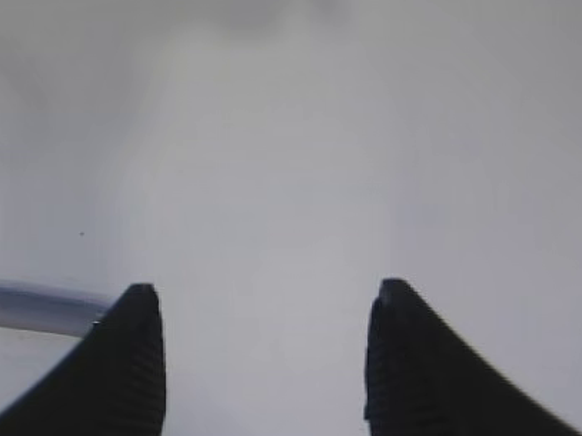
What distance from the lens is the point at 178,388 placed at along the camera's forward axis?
29.2 cm

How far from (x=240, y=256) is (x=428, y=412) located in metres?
0.197

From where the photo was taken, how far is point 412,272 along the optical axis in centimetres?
29.0

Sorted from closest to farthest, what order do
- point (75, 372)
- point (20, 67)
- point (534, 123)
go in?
1. point (75, 372)
2. point (20, 67)
3. point (534, 123)

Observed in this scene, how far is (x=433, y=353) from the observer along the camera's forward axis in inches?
3.70

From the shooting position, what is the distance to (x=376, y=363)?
0.115 metres

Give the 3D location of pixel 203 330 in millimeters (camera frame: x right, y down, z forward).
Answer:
(-35, 45, 288)

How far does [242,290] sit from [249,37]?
0.331 feet

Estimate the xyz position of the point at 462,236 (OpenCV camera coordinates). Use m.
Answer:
(0.069, 0.007, 0.288)

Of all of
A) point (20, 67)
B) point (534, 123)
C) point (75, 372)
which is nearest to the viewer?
point (75, 372)

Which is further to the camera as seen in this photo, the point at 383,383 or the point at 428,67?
the point at 428,67

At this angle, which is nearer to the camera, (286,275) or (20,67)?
(20,67)

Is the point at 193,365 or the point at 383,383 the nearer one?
the point at 383,383

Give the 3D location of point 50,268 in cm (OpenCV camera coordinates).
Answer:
(-9.5, 2.0, 27.7)

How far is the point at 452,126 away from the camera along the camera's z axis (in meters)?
0.278

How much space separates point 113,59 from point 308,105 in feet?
0.252

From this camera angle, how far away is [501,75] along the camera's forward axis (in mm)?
275

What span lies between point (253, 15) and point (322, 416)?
166 mm

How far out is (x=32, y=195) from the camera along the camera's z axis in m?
0.271

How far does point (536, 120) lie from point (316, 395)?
14.2cm

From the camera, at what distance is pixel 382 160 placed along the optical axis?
0.915ft

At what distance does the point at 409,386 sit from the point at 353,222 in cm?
18.8

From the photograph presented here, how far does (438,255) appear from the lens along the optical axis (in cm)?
28.9
